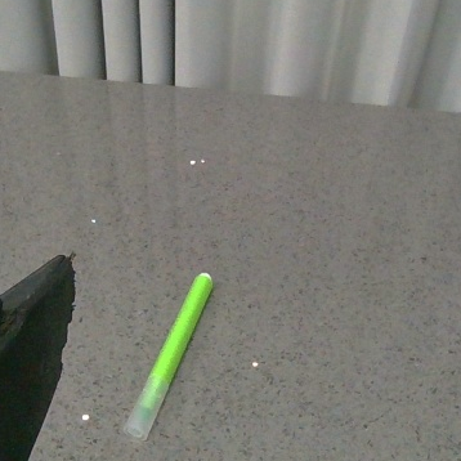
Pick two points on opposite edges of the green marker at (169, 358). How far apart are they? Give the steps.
True span: about 13.0 cm
Opposite edges: (133, 437), (209, 275)
Span in the image = sqrt((209 - 133)^2 + (437 - 275)^2) = 179 px
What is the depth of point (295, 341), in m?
0.370
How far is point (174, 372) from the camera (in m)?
0.344
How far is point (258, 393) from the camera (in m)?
0.334
